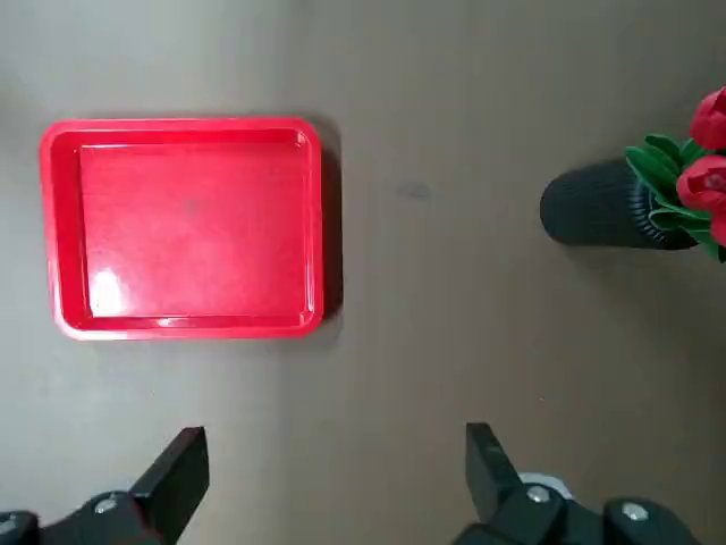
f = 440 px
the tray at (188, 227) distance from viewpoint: 21.9 inches
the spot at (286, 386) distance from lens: 22.8 inches
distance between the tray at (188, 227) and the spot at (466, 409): 17.1 inches
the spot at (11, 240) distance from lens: 21.7 inches
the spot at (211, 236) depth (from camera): 21.9 inches
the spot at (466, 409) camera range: 23.1 inches
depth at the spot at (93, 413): 22.7 inches
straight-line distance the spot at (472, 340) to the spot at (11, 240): 23.8 inches
